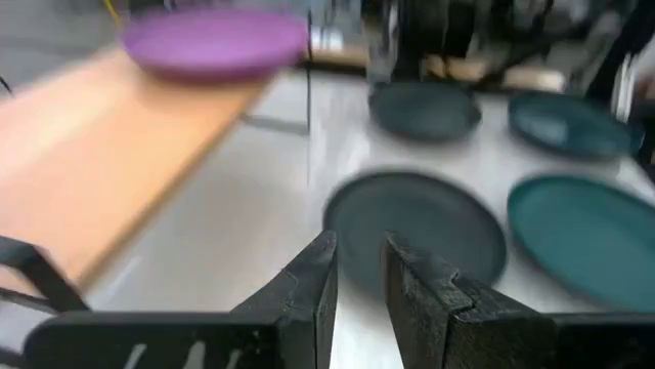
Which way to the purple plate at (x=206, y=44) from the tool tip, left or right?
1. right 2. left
2
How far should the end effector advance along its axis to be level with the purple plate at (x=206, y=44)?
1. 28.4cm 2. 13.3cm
1
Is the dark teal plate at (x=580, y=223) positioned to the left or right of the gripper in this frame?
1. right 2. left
1
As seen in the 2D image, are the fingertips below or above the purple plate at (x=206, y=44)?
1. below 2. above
1
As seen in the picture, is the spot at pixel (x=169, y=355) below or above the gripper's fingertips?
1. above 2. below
2
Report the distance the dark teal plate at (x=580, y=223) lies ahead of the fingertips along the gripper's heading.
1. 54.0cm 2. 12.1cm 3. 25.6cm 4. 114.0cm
3
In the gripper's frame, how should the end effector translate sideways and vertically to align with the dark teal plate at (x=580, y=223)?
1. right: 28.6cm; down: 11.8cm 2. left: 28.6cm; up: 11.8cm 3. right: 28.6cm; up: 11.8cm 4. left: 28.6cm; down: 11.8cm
1
